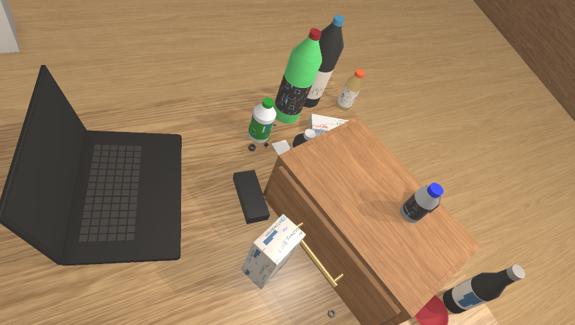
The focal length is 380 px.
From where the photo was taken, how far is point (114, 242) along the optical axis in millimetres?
837

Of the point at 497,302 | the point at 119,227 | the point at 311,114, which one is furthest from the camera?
the point at 497,302

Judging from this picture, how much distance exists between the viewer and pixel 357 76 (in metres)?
1.186

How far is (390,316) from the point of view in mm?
768

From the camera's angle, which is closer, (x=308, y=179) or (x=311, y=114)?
(x=308, y=179)

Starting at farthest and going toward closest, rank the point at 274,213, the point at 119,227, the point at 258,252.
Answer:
1. the point at 274,213
2. the point at 119,227
3. the point at 258,252

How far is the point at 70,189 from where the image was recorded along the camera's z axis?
2.803ft

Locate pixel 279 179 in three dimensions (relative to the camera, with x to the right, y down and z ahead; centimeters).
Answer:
(-2.0, 4.1, 89.7)

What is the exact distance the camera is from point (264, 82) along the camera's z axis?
2456 millimetres

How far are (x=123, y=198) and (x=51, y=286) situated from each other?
22.8cm

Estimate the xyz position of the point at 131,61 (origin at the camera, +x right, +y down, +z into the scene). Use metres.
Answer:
(-0.929, -0.605, 2.266)

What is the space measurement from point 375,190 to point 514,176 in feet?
6.956

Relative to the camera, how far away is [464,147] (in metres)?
2.594

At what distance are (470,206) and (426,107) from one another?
0.810 m

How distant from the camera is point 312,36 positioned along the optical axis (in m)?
0.967

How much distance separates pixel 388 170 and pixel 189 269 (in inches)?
20.74

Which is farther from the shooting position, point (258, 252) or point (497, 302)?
point (497, 302)

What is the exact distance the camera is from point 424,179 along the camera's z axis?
2.325 meters

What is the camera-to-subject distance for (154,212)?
90.0 centimetres

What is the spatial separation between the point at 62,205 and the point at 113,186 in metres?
0.124

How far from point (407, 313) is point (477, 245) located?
0.265 metres

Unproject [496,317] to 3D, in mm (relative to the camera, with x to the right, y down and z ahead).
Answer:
(1051, 778, 1906)
